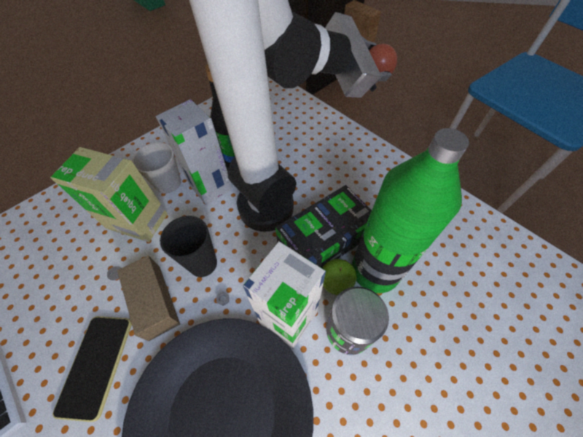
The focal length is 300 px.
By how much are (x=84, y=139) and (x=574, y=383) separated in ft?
7.097

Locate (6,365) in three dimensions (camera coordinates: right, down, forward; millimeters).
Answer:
(-440, 227, 464)

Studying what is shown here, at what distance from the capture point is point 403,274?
44.9 centimetres

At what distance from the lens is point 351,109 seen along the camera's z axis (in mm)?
1816

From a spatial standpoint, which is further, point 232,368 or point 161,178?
point 161,178

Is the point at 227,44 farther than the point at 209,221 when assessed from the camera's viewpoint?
No

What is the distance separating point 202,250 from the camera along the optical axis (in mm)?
453

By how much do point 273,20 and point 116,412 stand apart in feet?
1.836

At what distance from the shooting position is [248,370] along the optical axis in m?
0.453

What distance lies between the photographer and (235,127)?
39.0 centimetres

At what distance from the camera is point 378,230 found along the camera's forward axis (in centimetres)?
37.8

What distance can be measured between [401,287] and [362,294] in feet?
0.500

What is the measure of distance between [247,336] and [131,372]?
7.21 inches

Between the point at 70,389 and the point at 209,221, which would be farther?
the point at 209,221

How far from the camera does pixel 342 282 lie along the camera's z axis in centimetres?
47.5

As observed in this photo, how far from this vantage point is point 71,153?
166.4 cm

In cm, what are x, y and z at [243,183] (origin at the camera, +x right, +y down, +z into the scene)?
(-8.0, -5.9, 50.3)
